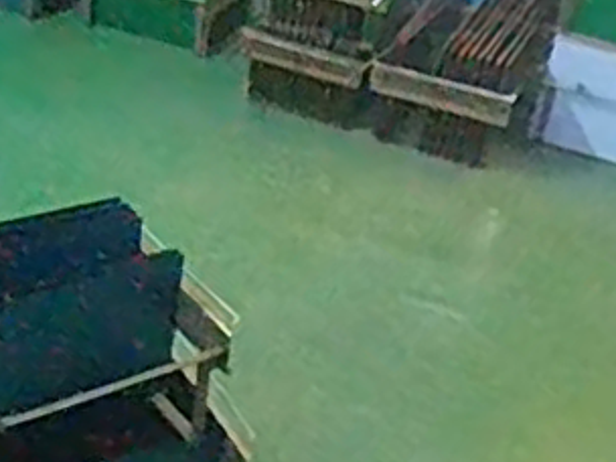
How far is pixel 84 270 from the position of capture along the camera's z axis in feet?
6.035

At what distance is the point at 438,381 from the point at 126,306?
3.314 feet

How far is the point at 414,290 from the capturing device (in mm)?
2853

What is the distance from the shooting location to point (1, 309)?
5.832ft

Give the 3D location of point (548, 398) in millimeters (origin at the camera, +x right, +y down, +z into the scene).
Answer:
(550, 386, 2675)

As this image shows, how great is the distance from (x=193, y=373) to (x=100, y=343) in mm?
164

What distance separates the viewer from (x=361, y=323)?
2.790 m

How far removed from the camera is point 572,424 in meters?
2.609

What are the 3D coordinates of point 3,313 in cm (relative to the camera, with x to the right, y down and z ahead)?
(-48.1, 12.8, 177.5)

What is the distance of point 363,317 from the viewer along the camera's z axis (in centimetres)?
280.5

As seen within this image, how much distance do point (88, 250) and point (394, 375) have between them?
3.291 feet

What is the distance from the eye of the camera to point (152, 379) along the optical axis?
186.2 cm

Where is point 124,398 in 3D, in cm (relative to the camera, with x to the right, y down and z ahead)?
(-30.0, 27.3, 184.8)

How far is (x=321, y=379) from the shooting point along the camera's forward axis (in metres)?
2.669

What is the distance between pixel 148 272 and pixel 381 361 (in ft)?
2.996

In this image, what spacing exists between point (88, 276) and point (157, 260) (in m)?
0.127

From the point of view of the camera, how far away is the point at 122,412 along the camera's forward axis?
1854 mm
